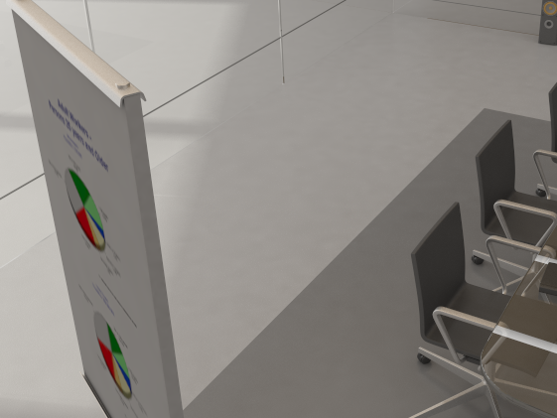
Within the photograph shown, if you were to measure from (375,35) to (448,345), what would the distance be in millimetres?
4692

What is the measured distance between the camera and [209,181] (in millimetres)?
5438

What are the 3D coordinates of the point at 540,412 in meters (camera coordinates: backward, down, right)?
(-2.64, 0.61, 0.78)

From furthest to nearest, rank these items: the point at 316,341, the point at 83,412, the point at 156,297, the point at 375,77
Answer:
the point at 375,77, the point at 316,341, the point at 83,412, the point at 156,297

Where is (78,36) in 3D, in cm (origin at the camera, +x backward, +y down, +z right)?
(-477, -94, -108)

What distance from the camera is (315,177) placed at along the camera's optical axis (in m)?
5.41

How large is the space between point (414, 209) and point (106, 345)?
3205 millimetres

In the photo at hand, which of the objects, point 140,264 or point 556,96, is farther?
point 556,96

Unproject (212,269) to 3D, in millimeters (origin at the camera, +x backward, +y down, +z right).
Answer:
(-4625, 314, -340)

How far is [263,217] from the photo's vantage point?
198 inches

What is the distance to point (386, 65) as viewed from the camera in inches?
272

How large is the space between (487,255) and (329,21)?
320 centimetres

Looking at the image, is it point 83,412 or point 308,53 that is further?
point 308,53

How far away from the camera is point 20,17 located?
72.8 inches

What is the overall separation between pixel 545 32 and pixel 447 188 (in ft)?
8.45

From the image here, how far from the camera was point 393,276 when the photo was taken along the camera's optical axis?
14.7 feet

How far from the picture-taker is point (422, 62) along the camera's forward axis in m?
6.93

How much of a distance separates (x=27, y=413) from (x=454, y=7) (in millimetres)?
5323

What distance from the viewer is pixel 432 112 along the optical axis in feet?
20.1

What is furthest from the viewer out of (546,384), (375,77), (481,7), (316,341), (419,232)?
(481,7)

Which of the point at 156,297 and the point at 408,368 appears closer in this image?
the point at 156,297

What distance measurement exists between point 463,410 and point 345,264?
3.79 ft

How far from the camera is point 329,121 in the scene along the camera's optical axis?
608cm
